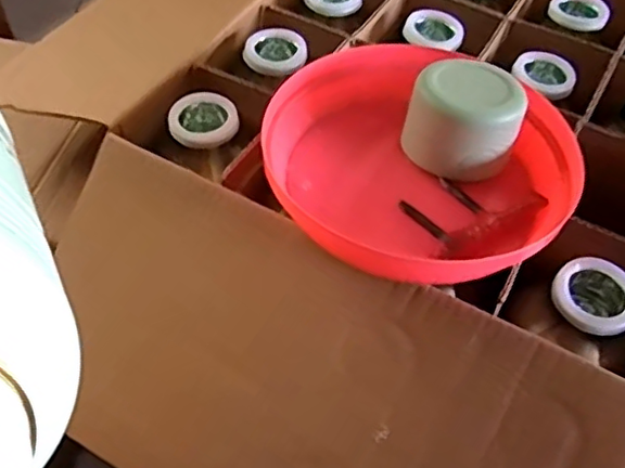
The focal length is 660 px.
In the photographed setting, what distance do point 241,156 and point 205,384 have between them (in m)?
0.181

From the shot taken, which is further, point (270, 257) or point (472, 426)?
point (270, 257)

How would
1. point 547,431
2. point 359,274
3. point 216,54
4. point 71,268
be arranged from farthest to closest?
point 216,54 → point 71,268 → point 359,274 → point 547,431

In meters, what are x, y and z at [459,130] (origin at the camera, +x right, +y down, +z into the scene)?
(0.110, -0.078, 0.493)

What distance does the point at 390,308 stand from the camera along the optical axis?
1.520ft

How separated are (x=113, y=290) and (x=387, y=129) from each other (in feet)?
0.853

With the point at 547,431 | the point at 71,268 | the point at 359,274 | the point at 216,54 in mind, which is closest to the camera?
the point at 547,431

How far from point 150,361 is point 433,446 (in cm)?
22.0

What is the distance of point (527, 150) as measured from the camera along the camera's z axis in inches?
21.17

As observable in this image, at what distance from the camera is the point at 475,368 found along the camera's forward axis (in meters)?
0.443

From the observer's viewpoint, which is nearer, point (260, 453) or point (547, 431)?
point (547, 431)

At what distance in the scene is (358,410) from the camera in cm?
46.3

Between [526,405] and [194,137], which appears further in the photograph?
[194,137]

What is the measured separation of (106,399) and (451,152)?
1.063 ft

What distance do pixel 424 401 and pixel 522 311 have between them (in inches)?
4.71

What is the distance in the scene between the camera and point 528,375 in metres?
0.433

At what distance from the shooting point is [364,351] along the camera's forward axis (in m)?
0.466

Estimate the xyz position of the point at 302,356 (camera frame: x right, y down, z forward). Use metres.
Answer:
(-0.008, 0.090, 0.482)

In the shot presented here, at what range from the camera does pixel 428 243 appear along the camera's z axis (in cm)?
47.4

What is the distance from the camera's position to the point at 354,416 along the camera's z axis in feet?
1.519

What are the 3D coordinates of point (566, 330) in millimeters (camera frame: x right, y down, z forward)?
(188, 72, 485)

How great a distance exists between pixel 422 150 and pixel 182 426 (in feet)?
0.919

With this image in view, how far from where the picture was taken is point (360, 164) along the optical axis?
534 mm
